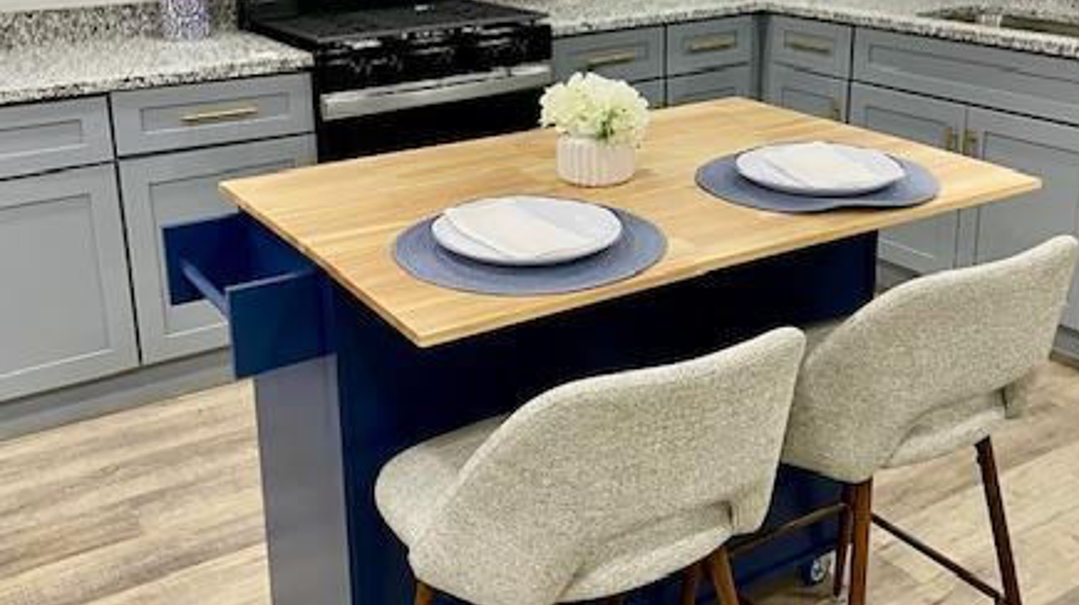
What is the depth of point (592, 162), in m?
1.921
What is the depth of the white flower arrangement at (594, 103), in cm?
187.5
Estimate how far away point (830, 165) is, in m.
1.917
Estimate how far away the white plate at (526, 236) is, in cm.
167.3
